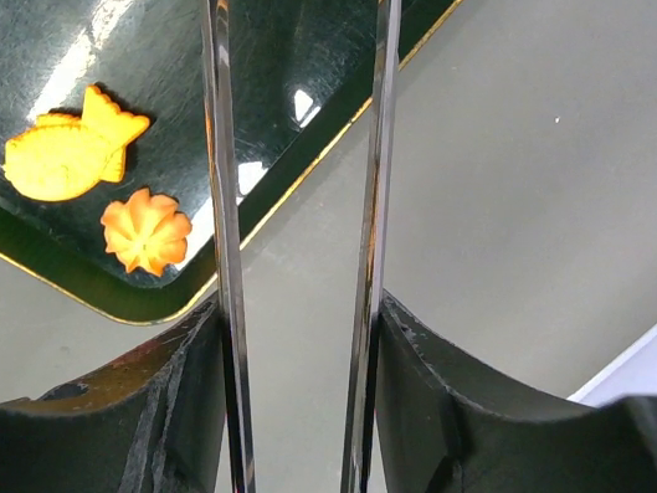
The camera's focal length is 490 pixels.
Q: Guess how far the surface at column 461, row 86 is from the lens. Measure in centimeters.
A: It's roughly 24.0 centimeters from the lens.
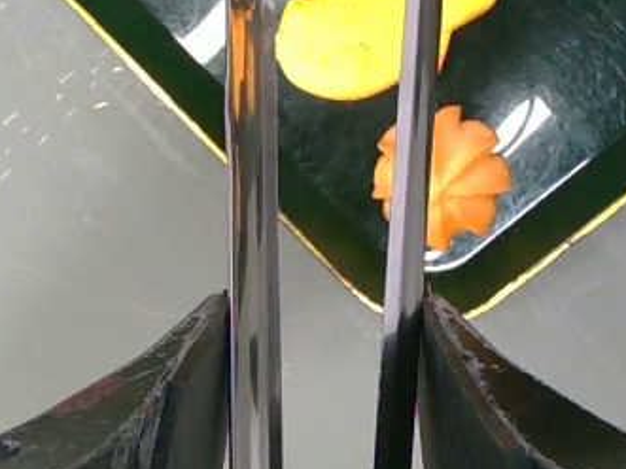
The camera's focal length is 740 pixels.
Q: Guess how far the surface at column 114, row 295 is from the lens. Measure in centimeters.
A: It's roughly 27.1 centimeters from the lens.
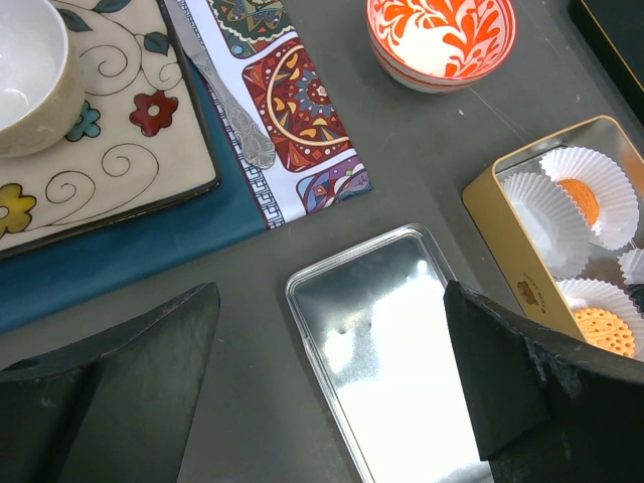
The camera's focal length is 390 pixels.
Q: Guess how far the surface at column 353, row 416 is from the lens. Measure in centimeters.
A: It's roughly 26.8 centimeters from the lens.
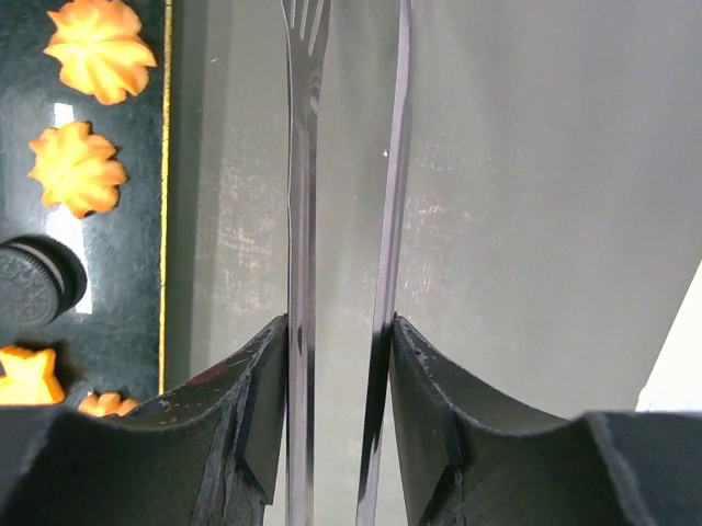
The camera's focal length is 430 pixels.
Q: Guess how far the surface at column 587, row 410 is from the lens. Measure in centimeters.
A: It's roughly 25.5 centimeters from the lens.
